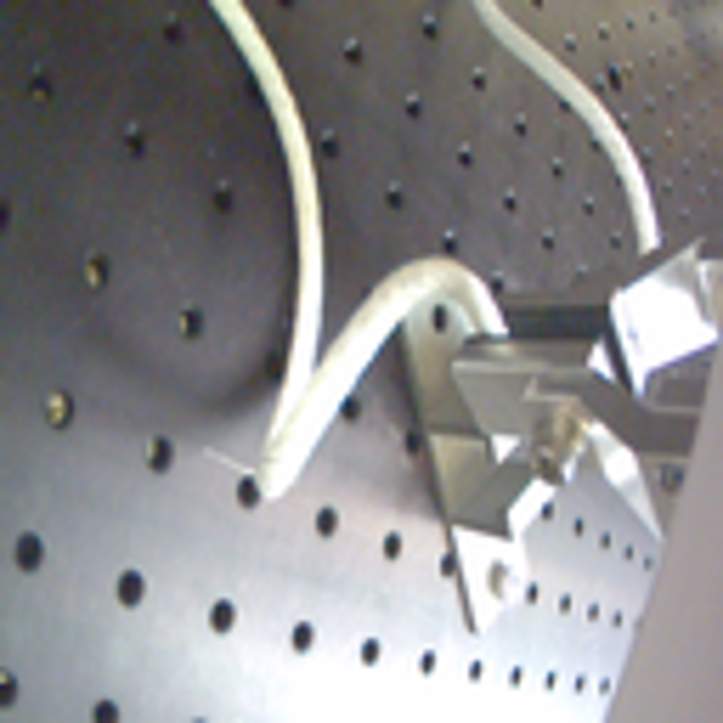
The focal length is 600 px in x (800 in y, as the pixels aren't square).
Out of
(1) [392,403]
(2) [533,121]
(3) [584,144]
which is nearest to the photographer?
(1) [392,403]

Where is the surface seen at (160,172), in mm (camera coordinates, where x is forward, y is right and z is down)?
(133, -46, -34)

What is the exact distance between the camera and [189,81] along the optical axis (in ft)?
0.452

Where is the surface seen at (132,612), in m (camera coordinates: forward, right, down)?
(0.127, -0.052, 0.042)

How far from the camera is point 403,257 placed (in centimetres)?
17.7

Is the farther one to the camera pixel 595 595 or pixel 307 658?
pixel 595 595

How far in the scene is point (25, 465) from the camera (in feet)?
0.375

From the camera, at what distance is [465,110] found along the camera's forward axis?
19.5cm

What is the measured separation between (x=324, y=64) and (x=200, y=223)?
5.3 cm

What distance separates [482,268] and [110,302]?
12.2 centimetres

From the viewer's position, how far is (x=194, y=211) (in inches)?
5.46

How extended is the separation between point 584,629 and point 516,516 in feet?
0.337

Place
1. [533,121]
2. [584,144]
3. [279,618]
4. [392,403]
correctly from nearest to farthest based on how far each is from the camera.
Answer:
[279,618], [392,403], [533,121], [584,144]

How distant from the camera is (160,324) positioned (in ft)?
0.438

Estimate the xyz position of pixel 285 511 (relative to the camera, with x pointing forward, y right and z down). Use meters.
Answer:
(0.152, -0.019, 0.028)

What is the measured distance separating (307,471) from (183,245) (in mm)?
54

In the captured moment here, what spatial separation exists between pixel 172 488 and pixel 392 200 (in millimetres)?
92

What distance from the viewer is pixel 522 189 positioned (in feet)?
0.697

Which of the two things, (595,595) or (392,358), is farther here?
(595,595)

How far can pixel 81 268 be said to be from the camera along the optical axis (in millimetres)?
122

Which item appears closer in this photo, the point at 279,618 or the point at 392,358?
the point at 279,618

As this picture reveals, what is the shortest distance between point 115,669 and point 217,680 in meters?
0.026

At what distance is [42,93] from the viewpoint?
0.395 ft
